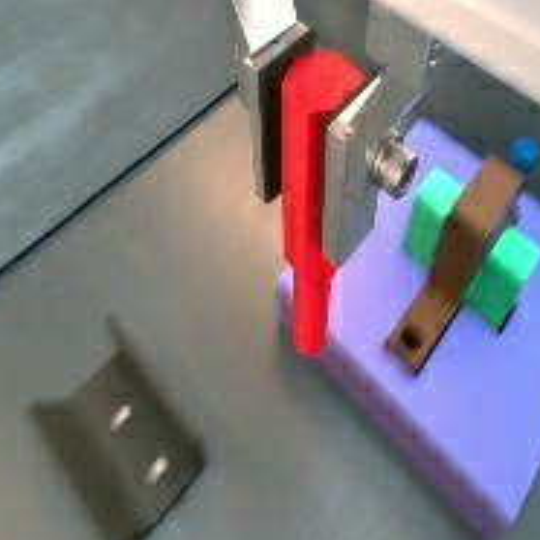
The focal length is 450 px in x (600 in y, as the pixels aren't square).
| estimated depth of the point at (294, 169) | 13.7 cm. |
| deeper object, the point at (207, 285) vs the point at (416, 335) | The point at (207, 285). |
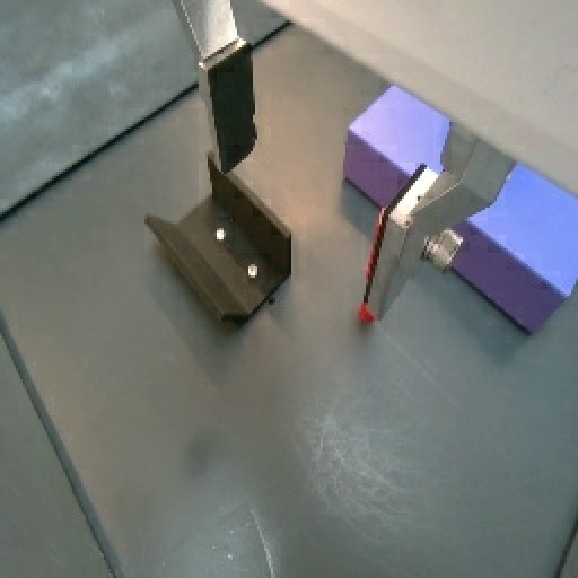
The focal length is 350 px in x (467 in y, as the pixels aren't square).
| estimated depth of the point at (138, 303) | 34.5 cm. |
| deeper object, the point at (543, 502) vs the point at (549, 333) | The point at (549, 333). |
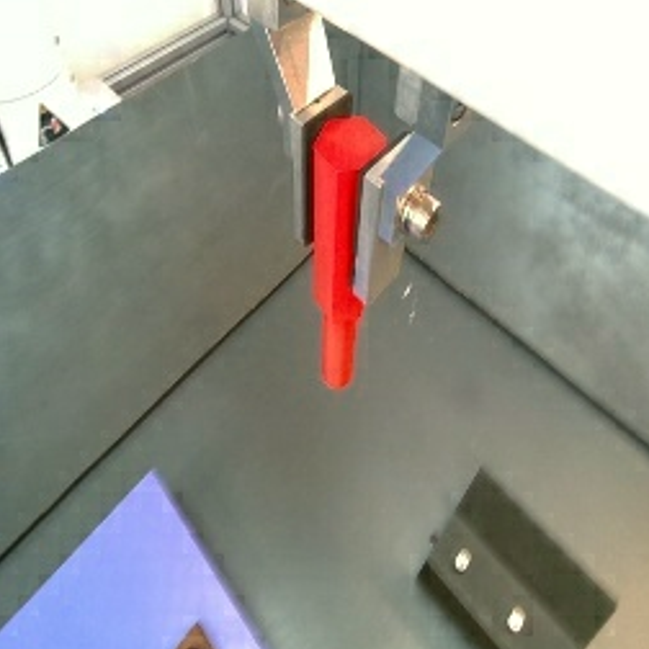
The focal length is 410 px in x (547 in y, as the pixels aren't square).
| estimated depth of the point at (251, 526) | 36.5 cm. |
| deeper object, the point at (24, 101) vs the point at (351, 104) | The point at (24, 101). |
